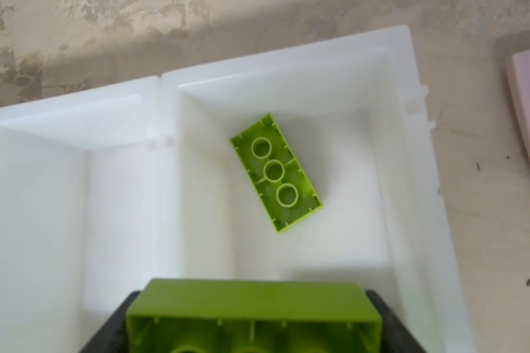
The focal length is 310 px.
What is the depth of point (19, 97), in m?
0.293
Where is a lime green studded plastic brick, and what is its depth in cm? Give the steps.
Location: (279, 180)
Edges: (248, 128), (301, 220)
Size in the image = sqrt((301 - 248)^2 + (220 - 128)^2) = 106 px
Real size: about 6.2 cm
Distance = focal length * real size / size in the image = 310 * 6.2 / 106 = 18.1 cm
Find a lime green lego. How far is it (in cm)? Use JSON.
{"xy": [242, 350], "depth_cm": 7.7}
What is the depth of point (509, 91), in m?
0.188
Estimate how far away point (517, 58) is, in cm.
17.5
